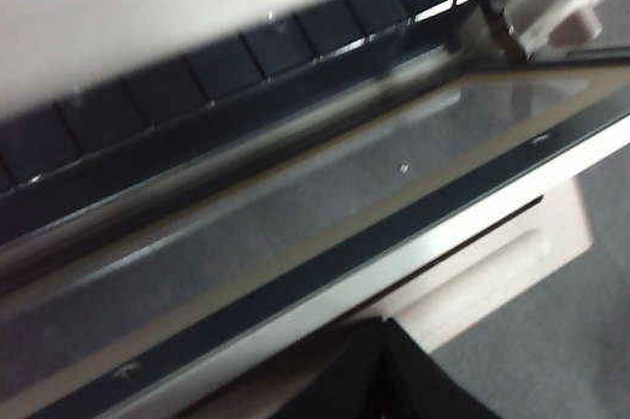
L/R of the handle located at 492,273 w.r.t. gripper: Right
